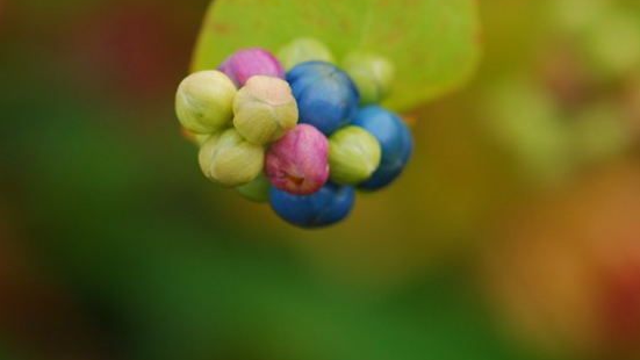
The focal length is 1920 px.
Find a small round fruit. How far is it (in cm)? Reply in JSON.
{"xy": [315, 206], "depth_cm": 10.2}
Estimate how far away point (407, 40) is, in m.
0.108
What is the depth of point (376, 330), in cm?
17.8
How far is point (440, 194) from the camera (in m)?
0.182
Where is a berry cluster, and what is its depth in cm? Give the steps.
Location: (297, 128)
Edge pixels: (177, 106), (412, 149)
Apparent size = sqrt((412 - 177)^2 + (149 - 106)^2) = 239 px
True size ≈ 1.3 cm
Distance = focal length * true size / apparent size = 1920 * 1.3 / 239 = 10.4 cm
